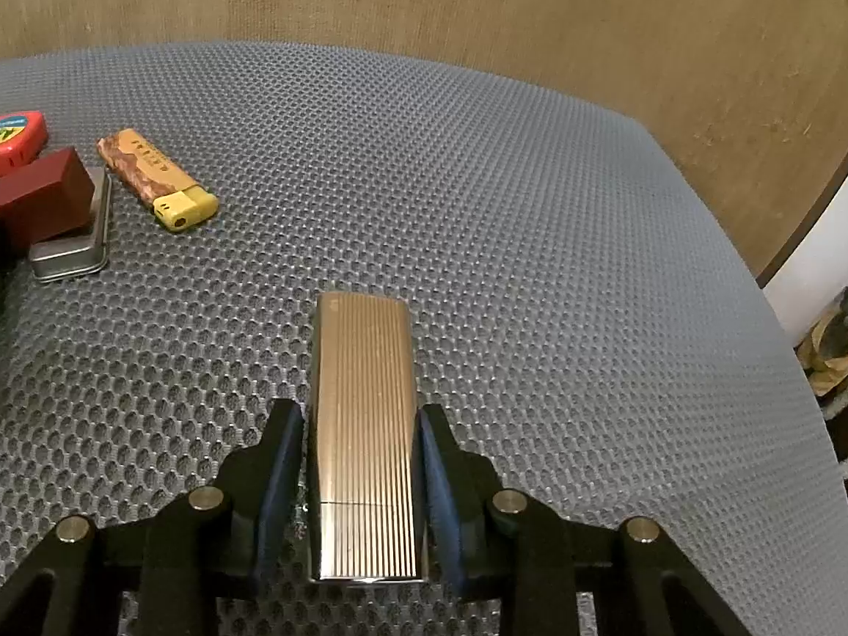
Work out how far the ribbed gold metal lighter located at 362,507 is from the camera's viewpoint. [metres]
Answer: 0.101 metres from the camera.
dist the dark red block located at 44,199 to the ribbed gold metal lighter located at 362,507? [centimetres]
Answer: I'd say 14.9 centimetres.
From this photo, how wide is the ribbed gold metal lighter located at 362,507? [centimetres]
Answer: 2.8 centimetres or so.
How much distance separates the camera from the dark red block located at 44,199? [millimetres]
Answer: Around 134 millimetres.
